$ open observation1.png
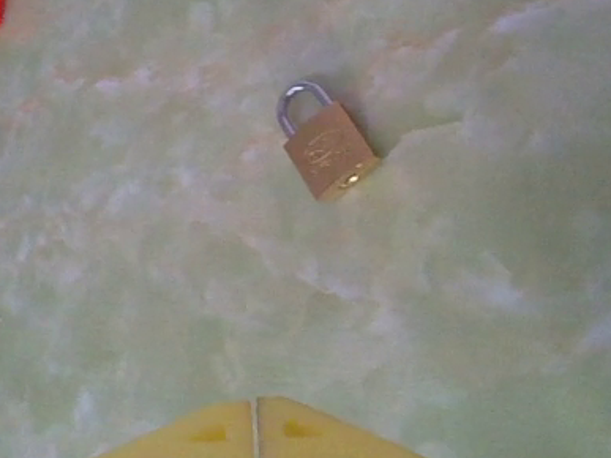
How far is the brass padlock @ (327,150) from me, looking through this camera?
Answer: Roughly 201 millimetres from the viewpoint.
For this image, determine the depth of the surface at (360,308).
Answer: The surface at (360,308) sits about 203 millimetres away.
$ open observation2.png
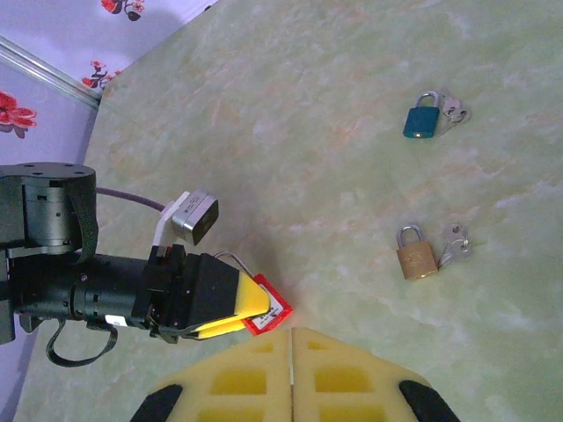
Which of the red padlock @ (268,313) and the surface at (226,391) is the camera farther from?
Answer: The red padlock @ (268,313), I'd say.
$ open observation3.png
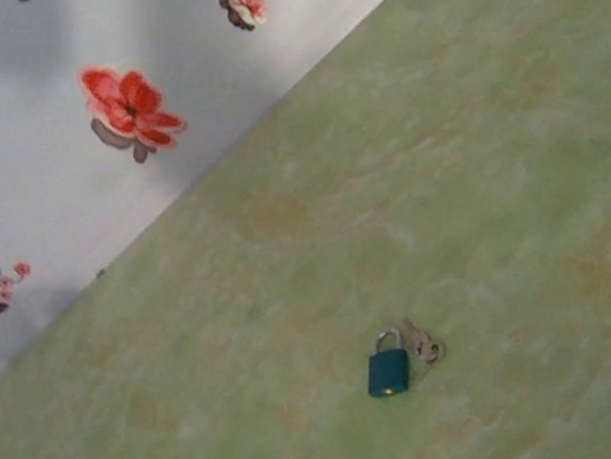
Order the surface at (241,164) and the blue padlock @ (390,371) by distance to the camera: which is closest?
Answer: It's the blue padlock @ (390,371).
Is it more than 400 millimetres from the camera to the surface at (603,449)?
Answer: No.
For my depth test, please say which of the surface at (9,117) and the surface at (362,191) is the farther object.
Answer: It's the surface at (9,117).
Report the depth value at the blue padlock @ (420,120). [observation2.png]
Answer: Maybe 287 millimetres.
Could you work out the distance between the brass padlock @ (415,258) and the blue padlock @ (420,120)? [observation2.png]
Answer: Around 119 millimetres, point to point.
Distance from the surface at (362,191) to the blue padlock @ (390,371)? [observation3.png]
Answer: My estimate is 168 millimetres.
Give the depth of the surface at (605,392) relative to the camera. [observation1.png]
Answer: It's roughly 168 millimetres from the lens.
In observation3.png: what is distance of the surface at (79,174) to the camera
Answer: I'd estimate 669 millimetres.
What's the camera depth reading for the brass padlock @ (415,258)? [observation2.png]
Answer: Around 254 millimetres.
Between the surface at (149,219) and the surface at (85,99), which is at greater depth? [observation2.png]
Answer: The surface at (85,99).
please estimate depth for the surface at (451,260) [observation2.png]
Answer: 247 millimetres, roughly.
